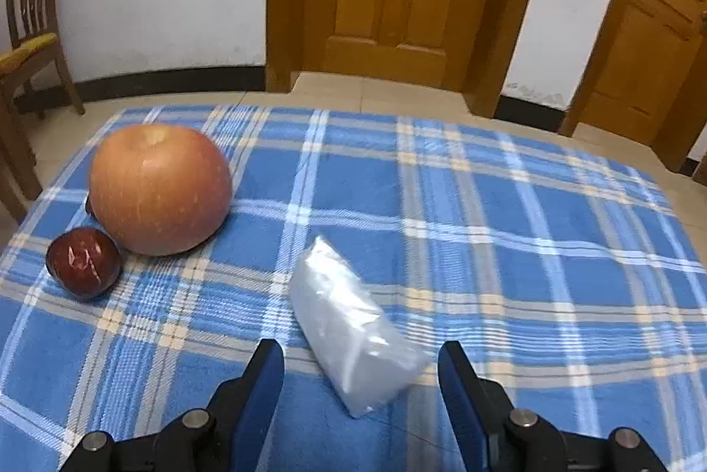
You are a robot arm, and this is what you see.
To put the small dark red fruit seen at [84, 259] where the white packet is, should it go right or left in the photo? right
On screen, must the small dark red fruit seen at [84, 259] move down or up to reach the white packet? down
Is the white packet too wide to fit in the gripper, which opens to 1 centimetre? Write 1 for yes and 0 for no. 1
